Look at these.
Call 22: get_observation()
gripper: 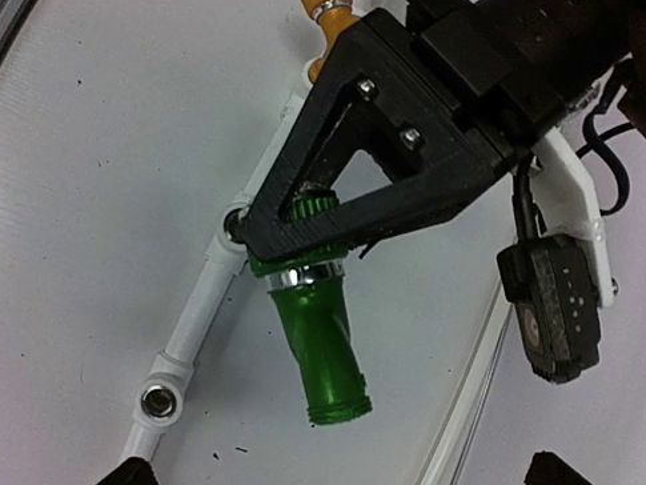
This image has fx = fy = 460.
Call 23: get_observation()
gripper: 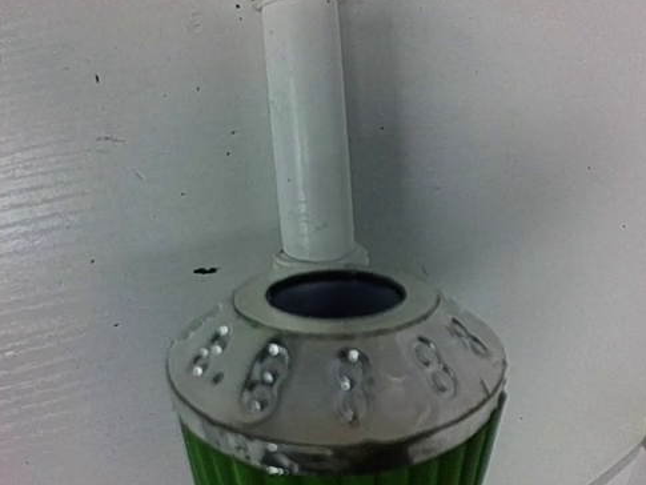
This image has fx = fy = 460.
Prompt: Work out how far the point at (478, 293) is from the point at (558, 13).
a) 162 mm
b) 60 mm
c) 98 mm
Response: a)

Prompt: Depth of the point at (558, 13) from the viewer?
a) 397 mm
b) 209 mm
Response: b)

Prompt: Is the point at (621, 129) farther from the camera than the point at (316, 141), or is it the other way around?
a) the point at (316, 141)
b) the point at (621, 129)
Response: b)

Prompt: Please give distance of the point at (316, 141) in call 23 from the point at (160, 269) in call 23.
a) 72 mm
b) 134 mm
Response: a)

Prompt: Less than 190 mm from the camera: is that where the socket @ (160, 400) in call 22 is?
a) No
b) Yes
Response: a)

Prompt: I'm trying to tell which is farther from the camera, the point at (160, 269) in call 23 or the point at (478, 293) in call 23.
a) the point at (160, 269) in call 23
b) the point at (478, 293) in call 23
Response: b)

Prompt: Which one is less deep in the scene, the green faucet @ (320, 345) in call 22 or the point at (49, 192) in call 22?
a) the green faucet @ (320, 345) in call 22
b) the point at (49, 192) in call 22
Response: a)

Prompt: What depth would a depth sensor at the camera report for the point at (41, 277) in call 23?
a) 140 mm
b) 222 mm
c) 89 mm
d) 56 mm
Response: a)

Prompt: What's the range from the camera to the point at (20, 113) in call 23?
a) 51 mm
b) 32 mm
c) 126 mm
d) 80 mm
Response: c)

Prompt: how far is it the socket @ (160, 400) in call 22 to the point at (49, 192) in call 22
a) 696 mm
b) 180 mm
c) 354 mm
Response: b)

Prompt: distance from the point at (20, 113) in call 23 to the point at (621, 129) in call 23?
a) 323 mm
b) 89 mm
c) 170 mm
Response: a)

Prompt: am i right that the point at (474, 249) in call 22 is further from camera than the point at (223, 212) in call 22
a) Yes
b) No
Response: a)

